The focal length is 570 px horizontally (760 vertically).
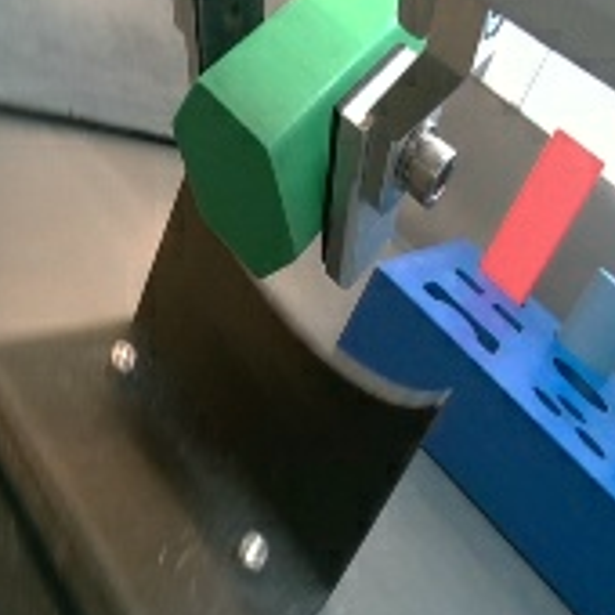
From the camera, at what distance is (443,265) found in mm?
415

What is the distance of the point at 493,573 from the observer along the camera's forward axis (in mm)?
284

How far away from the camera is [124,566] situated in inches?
6.35

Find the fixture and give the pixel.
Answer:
[226, 515]

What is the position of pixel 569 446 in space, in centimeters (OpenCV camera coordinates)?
(13.3, 5.3, 29.9)

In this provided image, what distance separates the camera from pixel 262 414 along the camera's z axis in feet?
0.697

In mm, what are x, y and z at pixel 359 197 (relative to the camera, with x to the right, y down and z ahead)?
(11, -18, 121)

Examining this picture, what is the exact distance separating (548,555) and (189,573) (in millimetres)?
210

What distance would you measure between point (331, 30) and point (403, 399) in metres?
0.094

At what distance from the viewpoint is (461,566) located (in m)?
0.272

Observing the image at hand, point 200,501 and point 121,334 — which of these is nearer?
point 200,501

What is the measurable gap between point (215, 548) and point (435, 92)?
131 millimetres

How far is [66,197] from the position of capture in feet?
0.963

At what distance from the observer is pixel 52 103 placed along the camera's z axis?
33.7 centimetres

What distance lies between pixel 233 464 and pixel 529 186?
1.075 ft

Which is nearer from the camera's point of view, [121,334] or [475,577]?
[121,334]

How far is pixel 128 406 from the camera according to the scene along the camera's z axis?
0.205 meters

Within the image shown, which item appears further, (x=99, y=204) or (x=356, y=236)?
(x=99, y=204)
